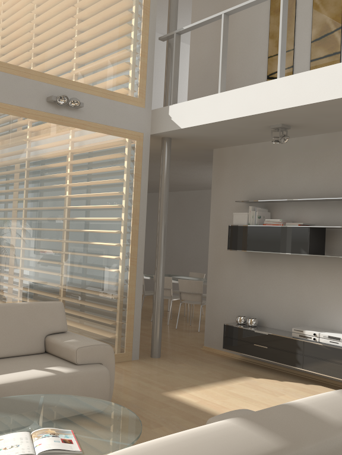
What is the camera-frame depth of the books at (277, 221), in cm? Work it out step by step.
Edge pixels: (264, 222), (294, 221)
Actual span across the view ≈ 34.7 cm
Span in the image = √((294 − 264)² + (222 − 221)²) = 30 px
Focal length ≈ 530 px
Depth = focal length × actual span ÷ span in the image = 530 × 34.7 ÷ 30 = 613.0 cm
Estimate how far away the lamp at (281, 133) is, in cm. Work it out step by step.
Edge pixels: (280, 126), (280, 143)
Actual span across the view ≈ 18.7 cm
Span in the image = 143 − 126 = 17 px
Depth = focal length × actual span ÷ span in the image = 530 × 18.7 ÷ 17 = 583.0 cm
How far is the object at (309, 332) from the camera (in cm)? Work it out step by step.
Edge pixels: (292, 328), (327, 332)
Actual span across the view ≈ 36.8 cm
Span in the image = √((327 − 292)² + (332 − 328)²) = 35 px
Depth = focal length × actual span ÷ span in the image = 530 × 36.8 ÷ 35 = 557.3 cm
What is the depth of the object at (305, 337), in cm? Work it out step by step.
Edge pixels: (292, 335), (319, 339)
Actual span across the view ≈ 29.7 cm
Span in the image = √((319 − 292)² + (339 − 335)²) = 27 px
Depth = focal length × actual span ÷ span in the image = 530 × 29.7 ÷ 27 = 583.0 cm
